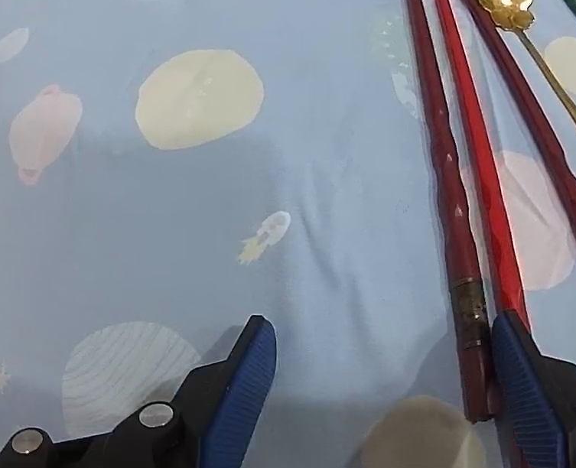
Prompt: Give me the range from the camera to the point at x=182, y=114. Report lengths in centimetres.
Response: About 16.1 cm

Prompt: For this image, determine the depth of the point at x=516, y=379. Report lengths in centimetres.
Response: About 9.4 cm

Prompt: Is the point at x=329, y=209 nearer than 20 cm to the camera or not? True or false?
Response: True

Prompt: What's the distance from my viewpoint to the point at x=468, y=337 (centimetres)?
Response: About 12.1 cm

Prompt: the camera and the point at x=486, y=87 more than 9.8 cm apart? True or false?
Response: True

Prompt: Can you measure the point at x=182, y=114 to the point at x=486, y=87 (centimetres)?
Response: About 11.2 cm

